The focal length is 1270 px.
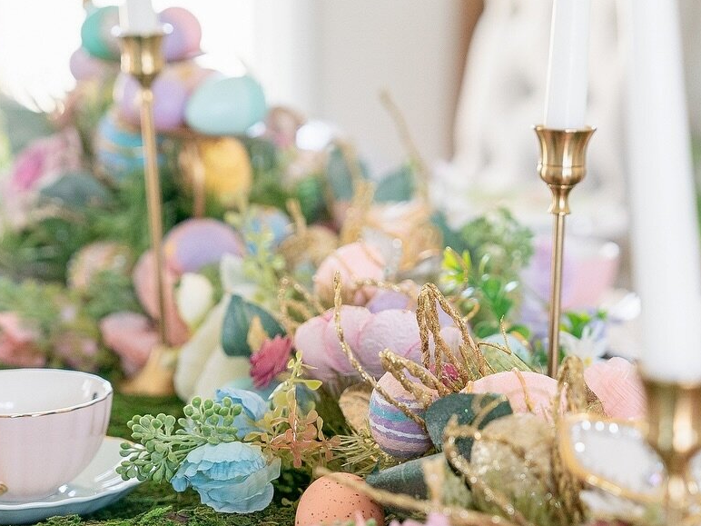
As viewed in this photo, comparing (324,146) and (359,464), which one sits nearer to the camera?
(359,464)

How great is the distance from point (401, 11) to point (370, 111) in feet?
1.05

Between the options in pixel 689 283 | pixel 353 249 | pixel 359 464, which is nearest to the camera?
pixel 689 283

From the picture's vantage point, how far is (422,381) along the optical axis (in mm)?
610

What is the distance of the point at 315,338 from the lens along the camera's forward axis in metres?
0.71

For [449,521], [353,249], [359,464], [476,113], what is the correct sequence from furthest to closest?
[476,113] → [353,249] → [359,464] → [449,521]

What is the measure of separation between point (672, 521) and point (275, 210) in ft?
2.24

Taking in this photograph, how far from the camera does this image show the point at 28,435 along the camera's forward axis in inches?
25.8

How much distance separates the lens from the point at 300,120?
3.92 feet

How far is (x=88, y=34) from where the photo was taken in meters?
1.17

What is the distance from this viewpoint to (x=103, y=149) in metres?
1.12

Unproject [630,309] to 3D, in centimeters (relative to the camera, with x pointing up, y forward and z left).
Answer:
(-4, 102, -23)

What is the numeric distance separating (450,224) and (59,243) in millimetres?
361

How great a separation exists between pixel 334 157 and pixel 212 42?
2979 mm

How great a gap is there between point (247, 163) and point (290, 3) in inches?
115

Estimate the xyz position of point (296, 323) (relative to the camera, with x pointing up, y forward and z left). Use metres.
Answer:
(-0.04, 0.78, 0.03)

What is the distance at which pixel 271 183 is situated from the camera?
1074 mm

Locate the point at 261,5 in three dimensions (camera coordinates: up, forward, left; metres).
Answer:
(0.79, 3.96, 0.27)

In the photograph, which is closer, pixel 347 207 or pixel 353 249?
pixel 353 249

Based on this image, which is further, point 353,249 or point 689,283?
point 353,249

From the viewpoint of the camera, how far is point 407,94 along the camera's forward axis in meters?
3.94

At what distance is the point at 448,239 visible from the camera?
0.91 meters

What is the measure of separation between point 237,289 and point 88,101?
383 millimetres
